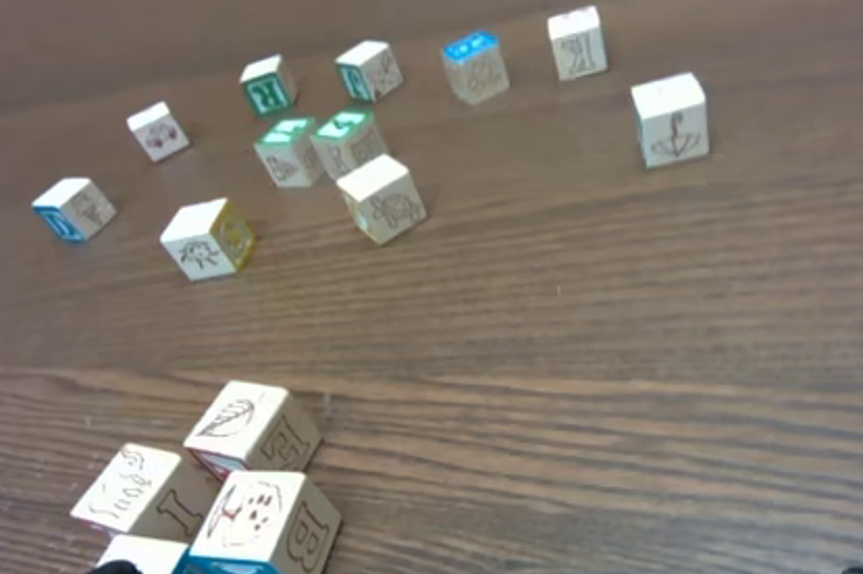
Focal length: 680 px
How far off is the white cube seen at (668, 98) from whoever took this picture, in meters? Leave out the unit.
0.314
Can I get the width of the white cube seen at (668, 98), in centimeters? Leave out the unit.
3.1
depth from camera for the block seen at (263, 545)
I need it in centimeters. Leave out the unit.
19.9
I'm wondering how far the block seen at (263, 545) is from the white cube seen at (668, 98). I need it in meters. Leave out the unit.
0.257
